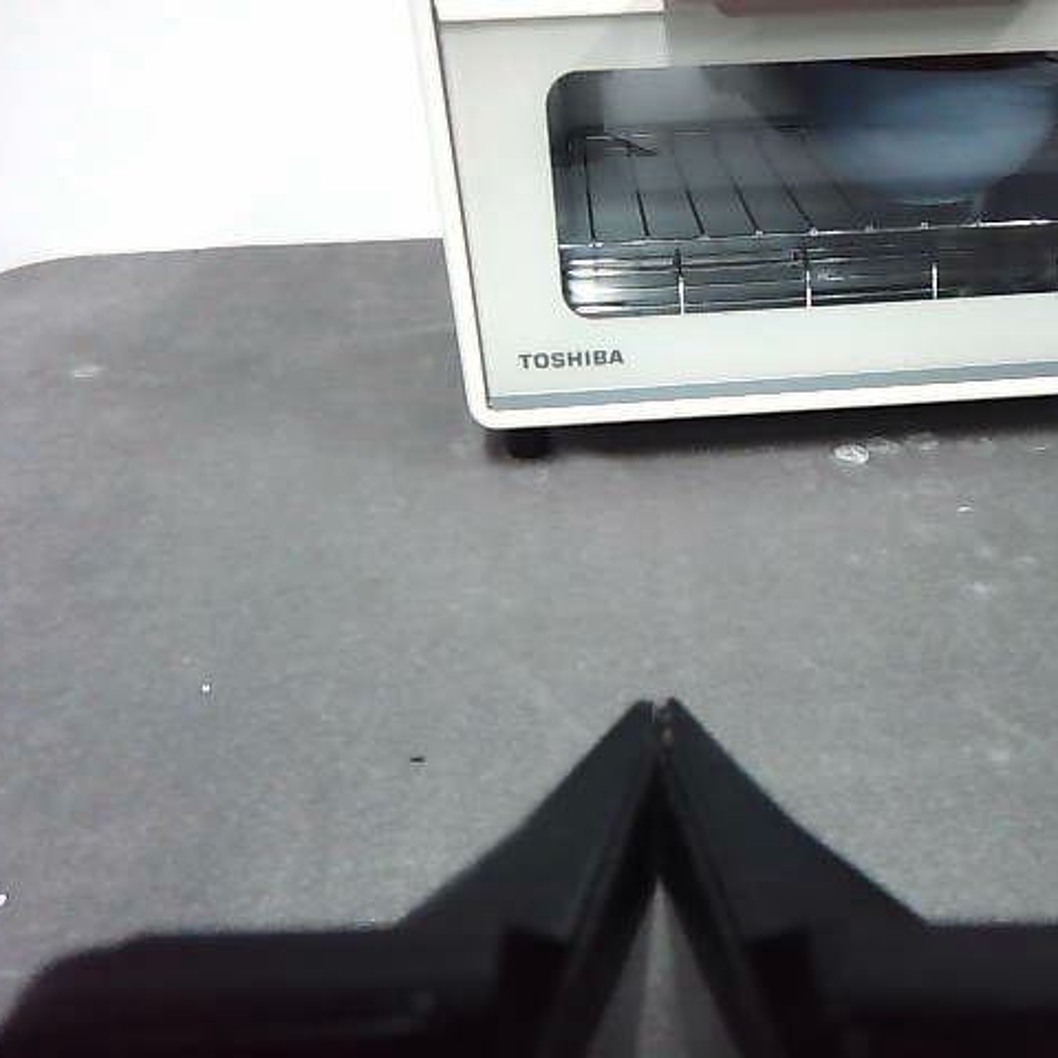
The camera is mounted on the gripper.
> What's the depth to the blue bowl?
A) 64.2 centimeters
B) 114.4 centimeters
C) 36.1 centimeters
C)
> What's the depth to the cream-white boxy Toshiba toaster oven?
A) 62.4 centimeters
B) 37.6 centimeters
B)
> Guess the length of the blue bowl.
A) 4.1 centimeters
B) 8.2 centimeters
B)
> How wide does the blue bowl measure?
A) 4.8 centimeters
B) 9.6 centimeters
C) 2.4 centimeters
A)
